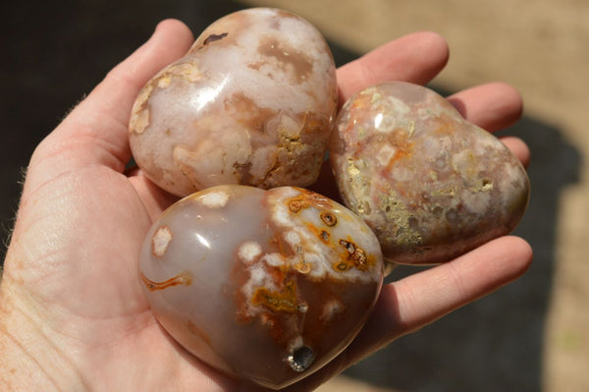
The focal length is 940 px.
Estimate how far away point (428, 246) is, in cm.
29.3
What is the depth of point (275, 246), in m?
0.27
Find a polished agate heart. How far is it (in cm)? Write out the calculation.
Location: (240, 106)
Edges: (137, 163), (330, 55)
Size in the image = sqrt((330 - 137)^2 + (163 - 55)^2) = 221 px
True size ≈ 6.8 cm
Distance from the camera = focal length * true size / size in the image = 940 * 6.8 / 221 = 28.9 cm
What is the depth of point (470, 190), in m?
0.29
